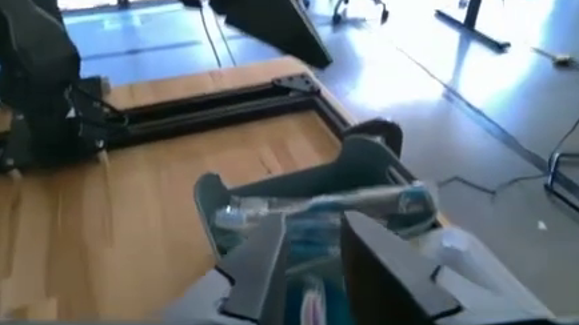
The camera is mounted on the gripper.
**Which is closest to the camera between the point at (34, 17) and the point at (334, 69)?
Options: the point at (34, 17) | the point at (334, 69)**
the point at (34, 17)

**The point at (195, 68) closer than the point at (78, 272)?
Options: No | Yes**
No

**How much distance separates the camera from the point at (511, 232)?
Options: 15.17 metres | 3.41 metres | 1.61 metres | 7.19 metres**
1.61 metres

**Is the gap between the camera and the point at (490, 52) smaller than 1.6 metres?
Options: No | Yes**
No

